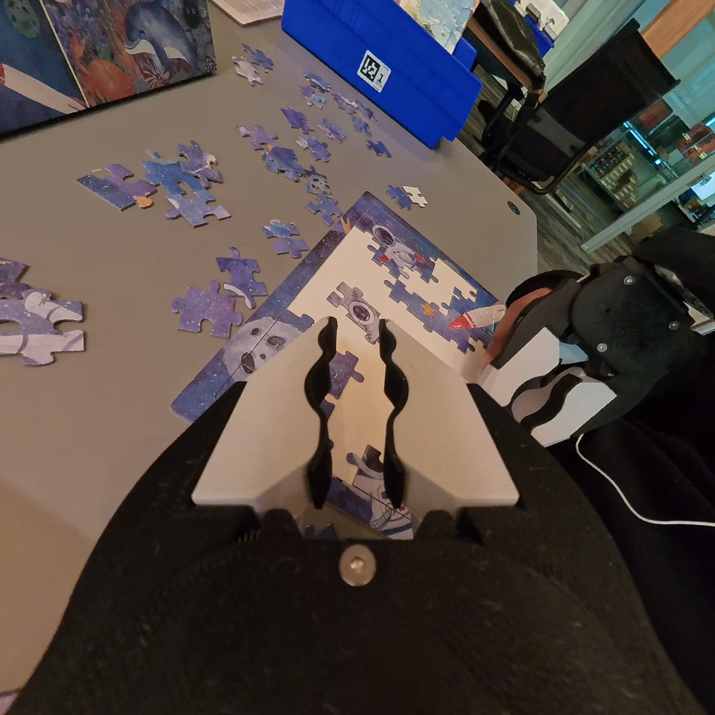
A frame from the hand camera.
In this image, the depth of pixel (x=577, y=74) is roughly 51 inches.
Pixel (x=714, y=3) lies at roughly 63 inches from the camera.
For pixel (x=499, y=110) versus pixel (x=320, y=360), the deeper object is pixel (x=499, y=110).
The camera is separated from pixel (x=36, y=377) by 5 inches.
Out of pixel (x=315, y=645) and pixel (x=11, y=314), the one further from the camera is pixel (x=11, y=314).
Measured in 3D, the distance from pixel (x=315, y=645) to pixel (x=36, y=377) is 7 inches.
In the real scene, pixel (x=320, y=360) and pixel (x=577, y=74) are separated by 77 inches, point to point.
